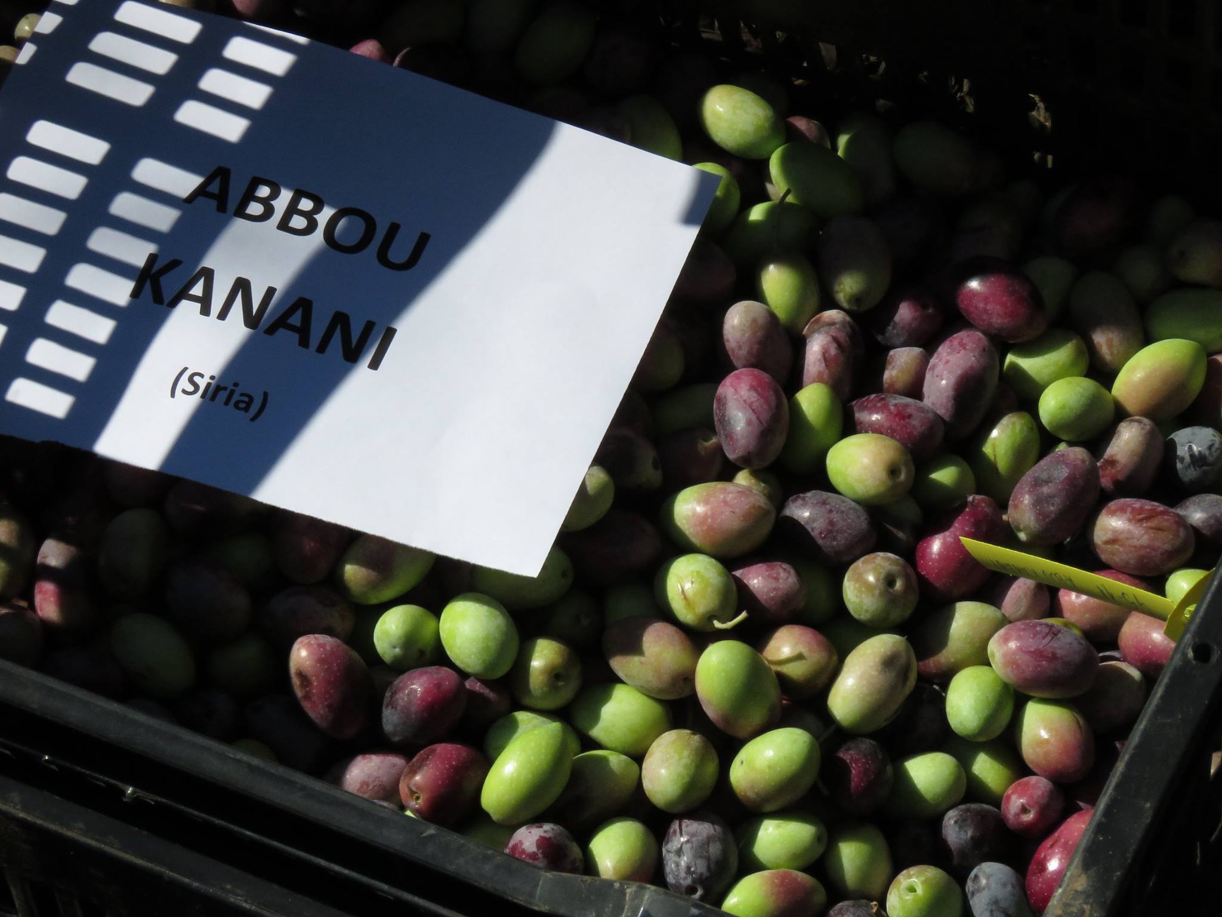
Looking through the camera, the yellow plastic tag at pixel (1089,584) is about 43.4cm away.
